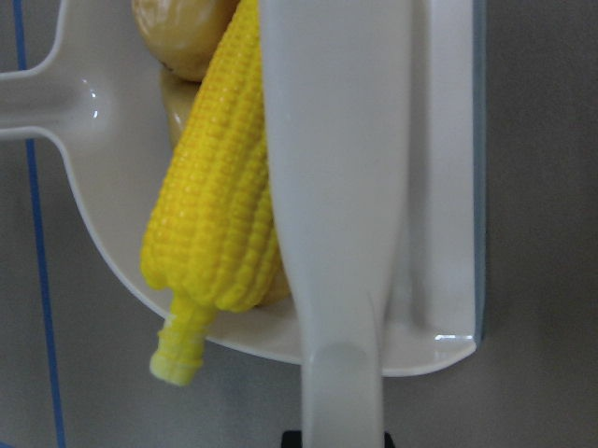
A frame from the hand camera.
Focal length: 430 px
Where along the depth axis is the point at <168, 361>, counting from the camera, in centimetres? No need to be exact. About 17 cm.
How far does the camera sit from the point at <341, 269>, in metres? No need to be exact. About 0.12 m.
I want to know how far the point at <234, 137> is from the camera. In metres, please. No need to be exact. Roughly 0.15 m from the viewpoint.
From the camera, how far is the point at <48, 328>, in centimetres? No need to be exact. Looks like 32 cm.
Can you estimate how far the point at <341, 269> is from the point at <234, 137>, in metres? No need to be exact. It's about 0.06 m.
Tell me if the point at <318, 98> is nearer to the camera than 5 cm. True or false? False.
